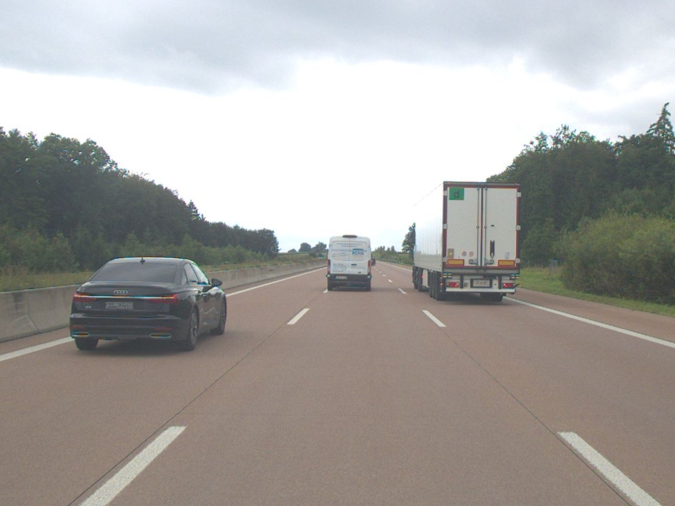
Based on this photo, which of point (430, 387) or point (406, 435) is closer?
point (406, 435)

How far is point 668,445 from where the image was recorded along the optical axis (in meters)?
7.09

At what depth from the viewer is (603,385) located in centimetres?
1046

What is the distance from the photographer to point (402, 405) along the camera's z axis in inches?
354

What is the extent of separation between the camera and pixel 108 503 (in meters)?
5.48

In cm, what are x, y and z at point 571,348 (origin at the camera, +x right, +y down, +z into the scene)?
(402, 157, 1464)

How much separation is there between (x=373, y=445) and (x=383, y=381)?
3634 mm

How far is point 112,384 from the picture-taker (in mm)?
10526

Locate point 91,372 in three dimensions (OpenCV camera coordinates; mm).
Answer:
(-3195, 1492, 11465)

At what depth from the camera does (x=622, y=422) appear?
806 centimetres

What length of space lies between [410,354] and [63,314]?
5398mm

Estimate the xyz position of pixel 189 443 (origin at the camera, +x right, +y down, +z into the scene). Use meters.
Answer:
(-1.21, 1.49, 7.17)

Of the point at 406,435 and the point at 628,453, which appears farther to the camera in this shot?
the point at 406,435

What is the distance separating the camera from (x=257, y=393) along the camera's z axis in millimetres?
9718

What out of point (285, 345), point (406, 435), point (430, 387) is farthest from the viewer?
point (285, 345)

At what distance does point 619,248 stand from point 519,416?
3434 cm

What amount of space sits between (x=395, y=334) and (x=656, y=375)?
6712 mm

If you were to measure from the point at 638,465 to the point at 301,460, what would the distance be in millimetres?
2543

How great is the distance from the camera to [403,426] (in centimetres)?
797

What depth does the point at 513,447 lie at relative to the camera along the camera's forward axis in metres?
6.97

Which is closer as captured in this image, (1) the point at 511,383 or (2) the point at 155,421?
(2) the point at 155,421

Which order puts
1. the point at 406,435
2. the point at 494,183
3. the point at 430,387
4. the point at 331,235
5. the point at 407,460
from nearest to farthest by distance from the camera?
1. the point at 407,460
2. the point at 406,435
3. the point at 430,387
4. the point at 494,183
5. the point at 331,235

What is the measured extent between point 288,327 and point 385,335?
101 inches
